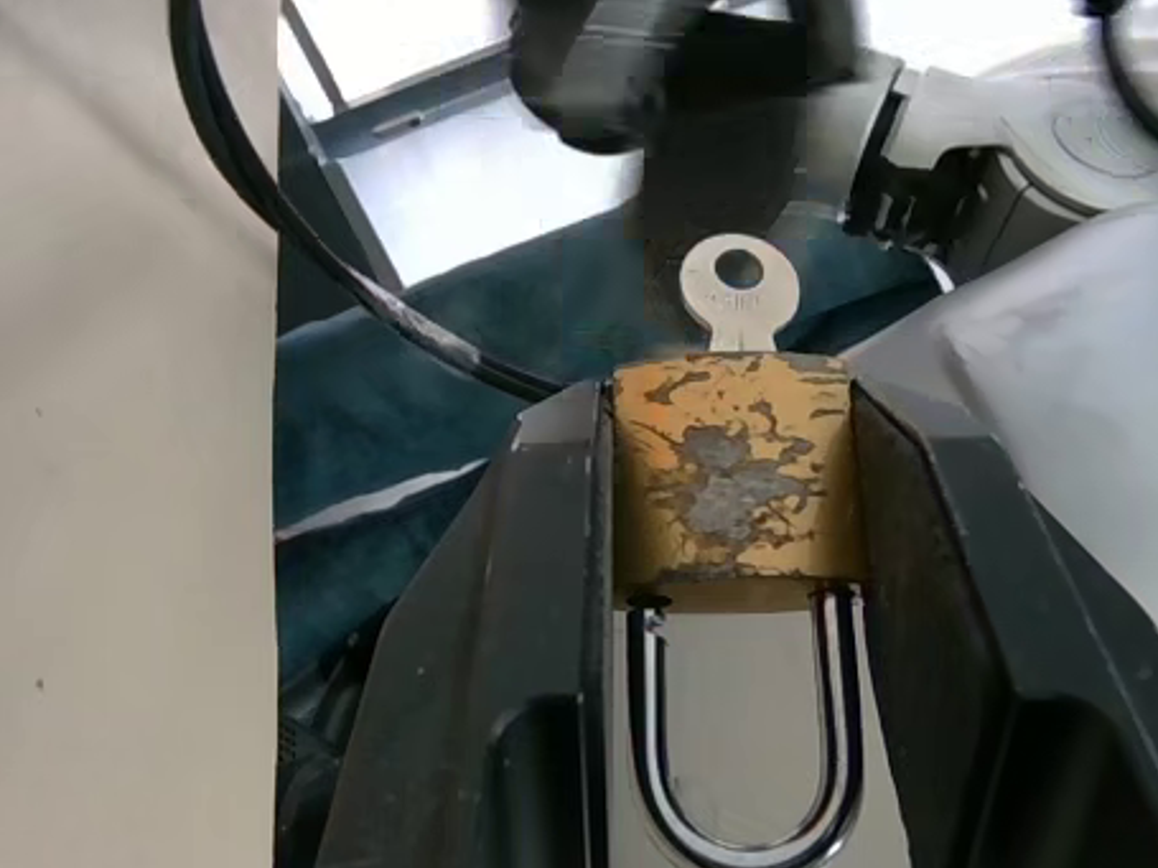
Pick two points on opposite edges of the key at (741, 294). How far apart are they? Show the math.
True span ≈ 1.3 cm
Opposite edges: (683, 294), (797, 294)
Apparent span = 797 - 683 = 114 px
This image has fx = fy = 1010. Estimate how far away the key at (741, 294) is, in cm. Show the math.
Distance from the camera = focal length · true span / apparent span = 1010 · 1.3 / 114 = 11.5 cm
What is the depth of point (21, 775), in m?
0.14
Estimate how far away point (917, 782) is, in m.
0.07
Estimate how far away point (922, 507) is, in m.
0.07
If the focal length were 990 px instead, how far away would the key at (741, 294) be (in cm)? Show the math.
Distance from the camera = focal length · true span / apparent span = 990 · 1.3 / 114 = 11.3 cm
